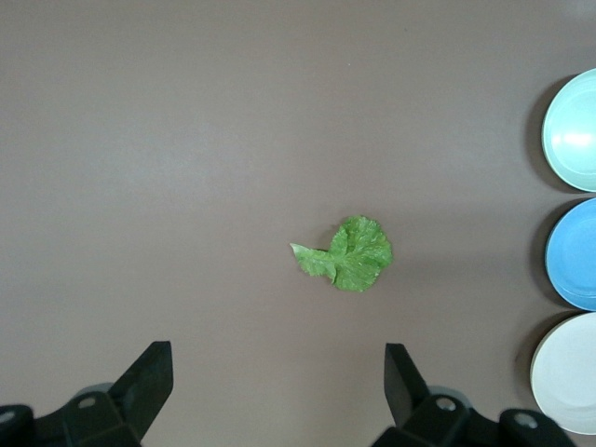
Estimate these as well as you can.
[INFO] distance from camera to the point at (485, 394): 65.7 centimetres
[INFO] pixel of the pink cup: no pink cup visible
